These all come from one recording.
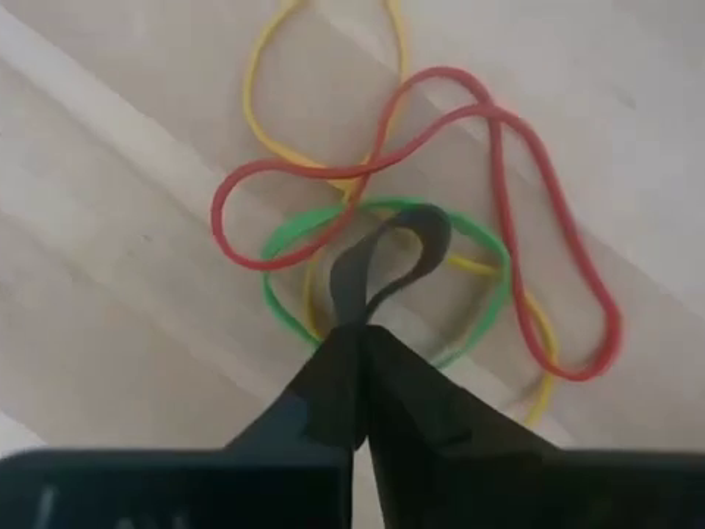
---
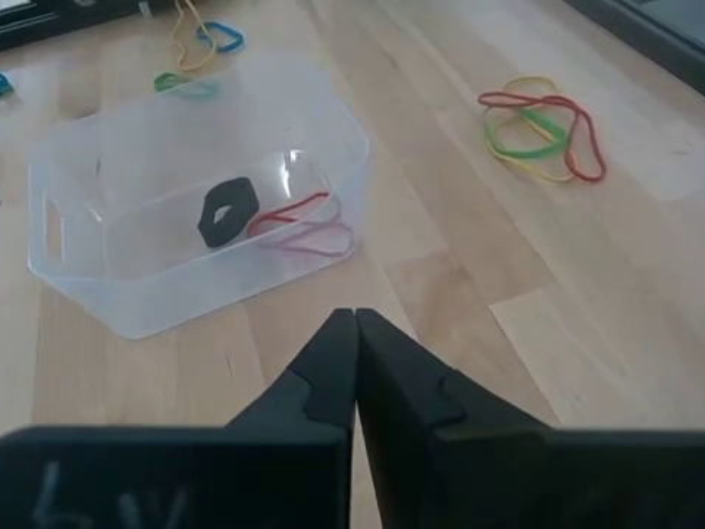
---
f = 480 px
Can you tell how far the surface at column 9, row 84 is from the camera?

The depth at the surface at column 9, row 84 is 0.484 m.

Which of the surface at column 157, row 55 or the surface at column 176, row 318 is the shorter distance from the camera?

In the depth comparison of the surface at column 157, row 55 and the surface at column 176, row 318, the closer one is the surface at column 176, row 318.

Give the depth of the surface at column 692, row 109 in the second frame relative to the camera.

The surface at column 692, row 109 in the second frame sits 0.389 m from the camera.

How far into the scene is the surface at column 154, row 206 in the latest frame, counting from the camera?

The z-distance from the camera to the surface at column 154, row 206 in the latest frame is 0.362 m.

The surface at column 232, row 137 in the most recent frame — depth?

In camera coordinates, the surface at column 232, row 137 in the most recent frame has a depth of 0.367 m.

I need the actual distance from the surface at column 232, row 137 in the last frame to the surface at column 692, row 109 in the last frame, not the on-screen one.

The direct distance between the surface at column 232, row 137 in the last frame and the surface at column 692, row 109 in the last frame works out to 0.353 m.

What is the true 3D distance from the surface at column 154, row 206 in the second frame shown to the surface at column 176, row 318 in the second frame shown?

A straight line from the surface at column 154, row 206 in the second frame shown to the surface at column 176, row 318 in the second frame shown would be 0.115 m long.

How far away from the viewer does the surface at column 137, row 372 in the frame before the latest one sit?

Along the camera's viewing axis, the surface at column 137, row 372 in the frame before the latest one is 0.130 m out.

